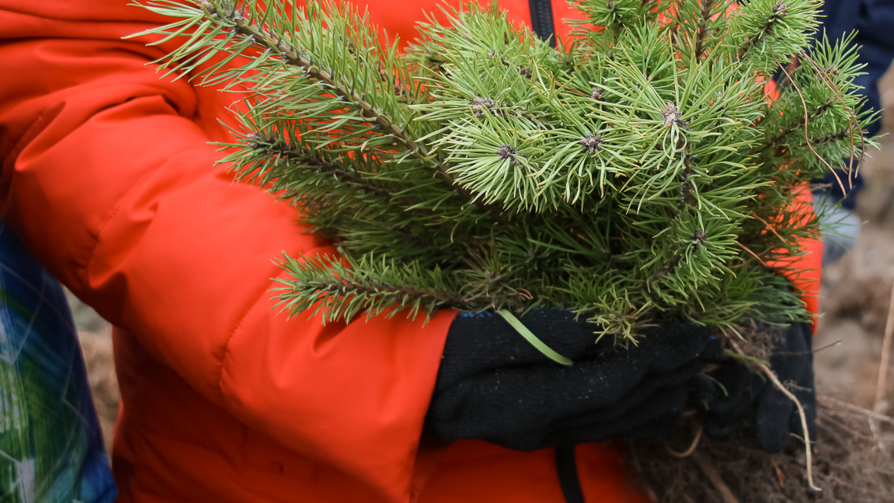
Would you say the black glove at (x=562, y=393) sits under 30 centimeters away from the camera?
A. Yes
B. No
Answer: B. No
